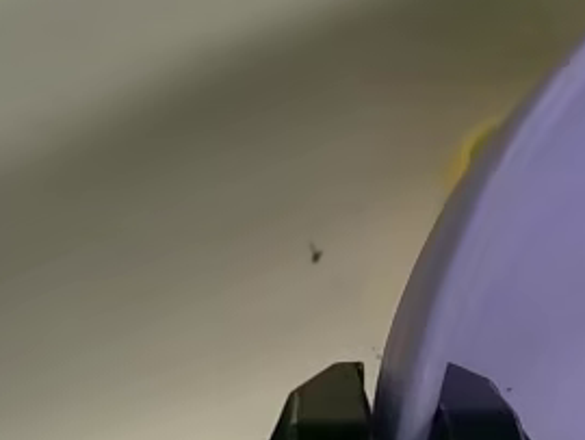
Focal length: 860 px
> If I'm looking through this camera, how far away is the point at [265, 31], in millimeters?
261 mm
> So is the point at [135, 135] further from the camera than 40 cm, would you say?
no
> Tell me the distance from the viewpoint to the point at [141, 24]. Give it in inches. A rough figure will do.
10 in
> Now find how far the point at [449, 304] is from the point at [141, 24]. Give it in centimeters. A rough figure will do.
20 cm
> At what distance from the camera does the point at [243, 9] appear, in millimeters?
261 mm
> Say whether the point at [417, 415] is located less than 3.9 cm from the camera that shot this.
no
